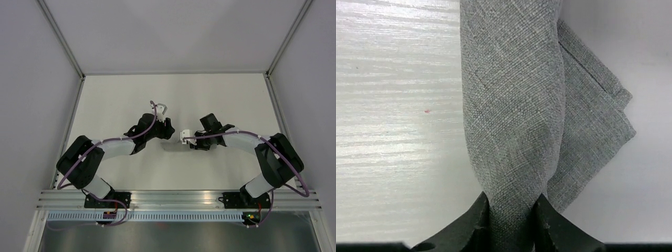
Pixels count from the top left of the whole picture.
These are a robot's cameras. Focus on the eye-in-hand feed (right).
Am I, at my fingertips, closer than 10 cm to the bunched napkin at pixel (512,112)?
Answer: Yes
